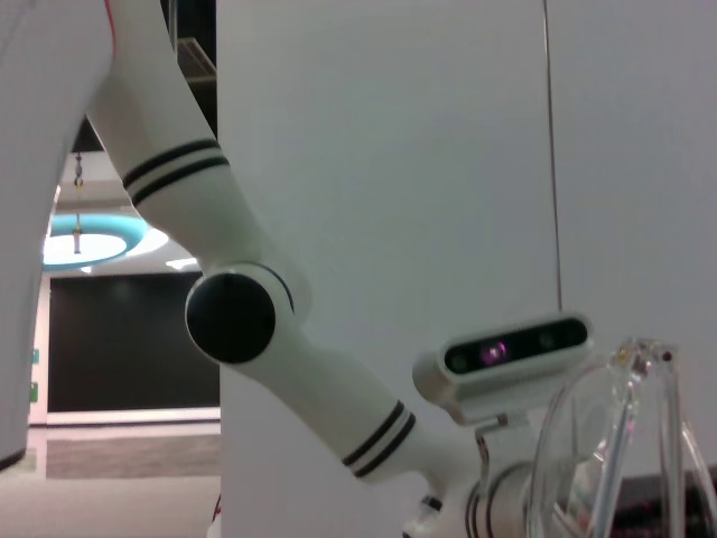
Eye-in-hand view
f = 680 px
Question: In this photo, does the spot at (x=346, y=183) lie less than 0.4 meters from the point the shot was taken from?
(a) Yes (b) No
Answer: b

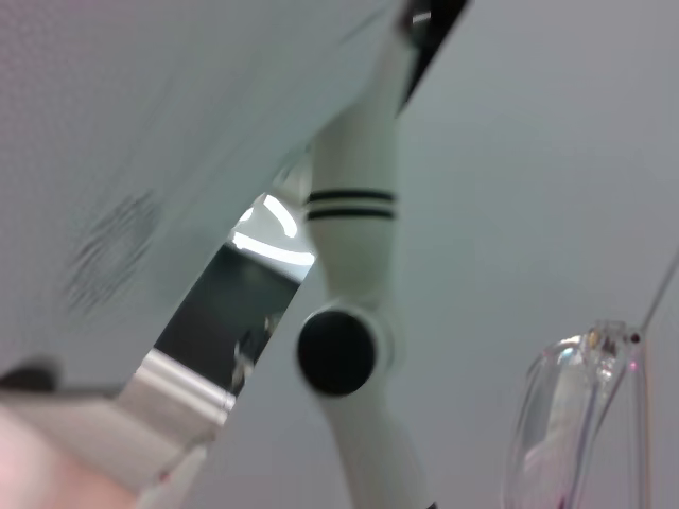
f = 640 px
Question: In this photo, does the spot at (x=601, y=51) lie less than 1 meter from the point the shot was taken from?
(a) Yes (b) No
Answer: a

